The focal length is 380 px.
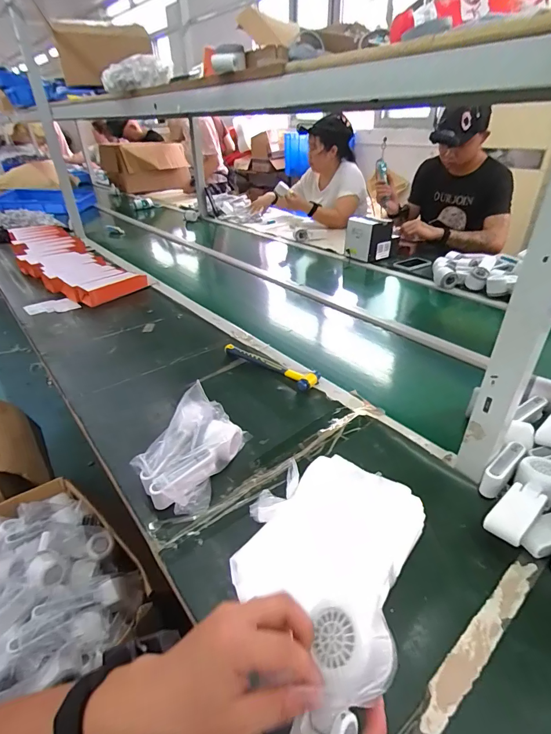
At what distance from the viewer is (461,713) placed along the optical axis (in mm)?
350

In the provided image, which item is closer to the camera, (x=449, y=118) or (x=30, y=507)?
(x=30, y=507)

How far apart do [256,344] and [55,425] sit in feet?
5.276

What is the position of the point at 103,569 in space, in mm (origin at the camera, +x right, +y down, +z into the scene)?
(-366, 431, 804)

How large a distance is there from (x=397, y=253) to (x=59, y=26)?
4.871ft

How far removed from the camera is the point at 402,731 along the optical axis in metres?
0.341

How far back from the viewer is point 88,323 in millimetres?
1053

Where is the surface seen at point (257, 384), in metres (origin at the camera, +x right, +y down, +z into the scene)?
(-0.037, 0.037, 0.786)

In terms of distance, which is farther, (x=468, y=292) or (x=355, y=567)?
(x=468, y=292)

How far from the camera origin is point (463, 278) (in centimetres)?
120.3

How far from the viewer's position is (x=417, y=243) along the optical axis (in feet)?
5.085

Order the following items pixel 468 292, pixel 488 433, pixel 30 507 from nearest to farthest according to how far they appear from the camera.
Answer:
pixel 488 433, pixel 30 507, pixel 468 292

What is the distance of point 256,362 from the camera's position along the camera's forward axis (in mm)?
844

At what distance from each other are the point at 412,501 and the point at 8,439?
1284 mm

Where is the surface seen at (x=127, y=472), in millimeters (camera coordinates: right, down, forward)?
(-230, 164, 589)

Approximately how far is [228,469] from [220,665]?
0.352 meters

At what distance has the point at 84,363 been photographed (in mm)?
876

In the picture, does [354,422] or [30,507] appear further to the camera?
[30,507]

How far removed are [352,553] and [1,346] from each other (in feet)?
8.866

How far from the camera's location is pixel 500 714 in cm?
34.9

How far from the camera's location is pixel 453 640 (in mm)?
397

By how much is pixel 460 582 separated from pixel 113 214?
2566 millimetres

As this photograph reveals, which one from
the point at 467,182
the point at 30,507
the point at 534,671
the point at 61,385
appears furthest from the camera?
the point at 467,182
